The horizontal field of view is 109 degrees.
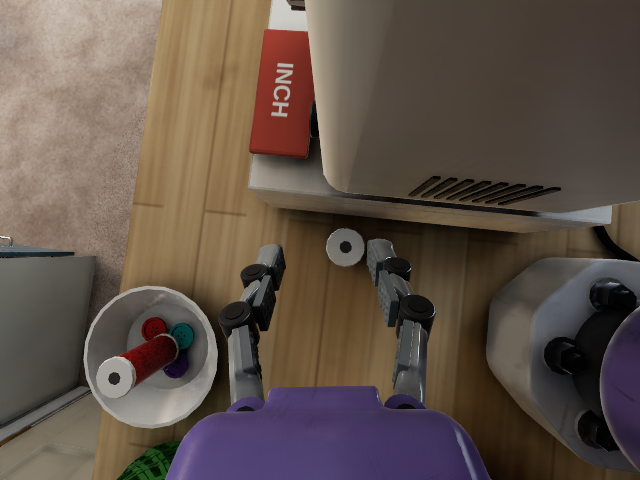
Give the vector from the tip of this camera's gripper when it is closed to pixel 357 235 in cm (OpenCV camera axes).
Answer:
(2.4, -1.7, 3.9)

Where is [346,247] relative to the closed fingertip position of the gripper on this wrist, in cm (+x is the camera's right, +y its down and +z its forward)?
(1.6, -0.9, 3.8)

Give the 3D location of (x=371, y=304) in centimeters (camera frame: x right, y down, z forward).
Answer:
(4.8, 6.0, 21.4)

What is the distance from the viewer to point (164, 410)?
20.2cm

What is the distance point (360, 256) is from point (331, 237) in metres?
0.025

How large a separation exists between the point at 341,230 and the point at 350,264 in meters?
0.026

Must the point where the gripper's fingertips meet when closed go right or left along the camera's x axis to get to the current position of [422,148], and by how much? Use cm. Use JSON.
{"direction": "right", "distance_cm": 2.9}

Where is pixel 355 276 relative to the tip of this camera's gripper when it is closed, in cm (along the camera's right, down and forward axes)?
(3.0, 2.0, 8.7)

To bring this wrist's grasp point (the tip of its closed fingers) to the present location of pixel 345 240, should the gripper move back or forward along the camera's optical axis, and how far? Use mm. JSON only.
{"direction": "forward", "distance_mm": 39}

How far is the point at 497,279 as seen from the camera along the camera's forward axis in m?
0.210

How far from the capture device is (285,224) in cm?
22.2

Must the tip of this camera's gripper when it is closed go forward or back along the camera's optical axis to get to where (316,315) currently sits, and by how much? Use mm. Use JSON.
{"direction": "forward", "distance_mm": 87}

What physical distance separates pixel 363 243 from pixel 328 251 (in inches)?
1.03

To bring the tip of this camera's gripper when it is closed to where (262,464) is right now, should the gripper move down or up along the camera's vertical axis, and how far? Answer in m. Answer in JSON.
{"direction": "down", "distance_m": 0.028}

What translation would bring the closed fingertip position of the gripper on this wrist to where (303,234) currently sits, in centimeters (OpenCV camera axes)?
(-1.9, -1.9, 9.1)

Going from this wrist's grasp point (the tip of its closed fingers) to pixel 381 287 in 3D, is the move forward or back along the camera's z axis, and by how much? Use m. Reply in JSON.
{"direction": "back", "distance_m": 0.022}

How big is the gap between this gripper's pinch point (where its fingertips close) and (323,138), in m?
0.068

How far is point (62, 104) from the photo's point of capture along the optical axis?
1.062 metres

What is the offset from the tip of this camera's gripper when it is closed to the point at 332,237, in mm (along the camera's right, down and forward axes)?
(6, -16, 39)

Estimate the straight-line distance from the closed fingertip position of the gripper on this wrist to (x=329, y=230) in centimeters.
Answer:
9.3
